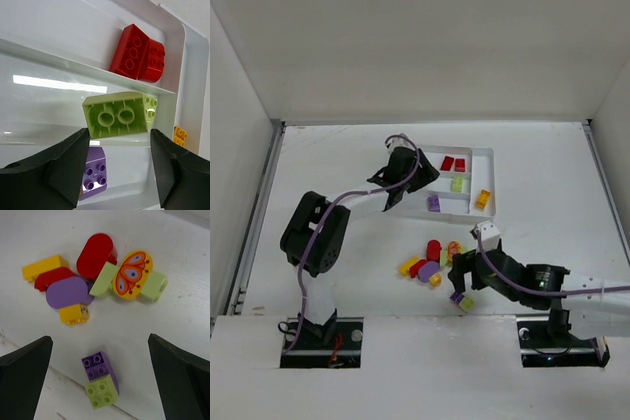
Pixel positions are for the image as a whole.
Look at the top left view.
Lining my fingers up with the red bricks @ <137, 52> takes a sideways move of 17 millimeters to the right.
Relative to my fingers, the tray @ <192, 92> is on my right.
The gap between the jaw tips and the lime brick @ <119, 115> is about 26 millimeters.
